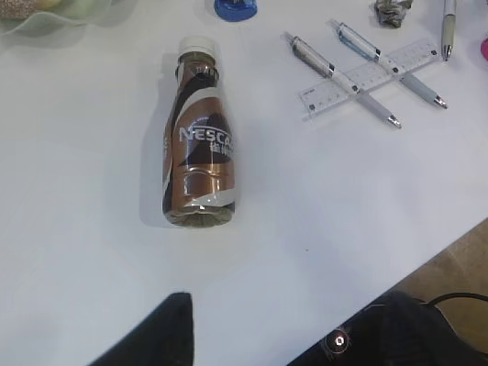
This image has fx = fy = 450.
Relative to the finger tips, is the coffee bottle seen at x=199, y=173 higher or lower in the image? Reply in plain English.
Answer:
The coffee bottle seen at x=199, y=173 is higher in the image.
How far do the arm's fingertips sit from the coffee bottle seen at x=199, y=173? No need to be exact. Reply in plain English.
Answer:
Looks like 0.24m.
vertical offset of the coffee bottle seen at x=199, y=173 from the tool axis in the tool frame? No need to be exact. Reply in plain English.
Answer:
Go 0.03m down.
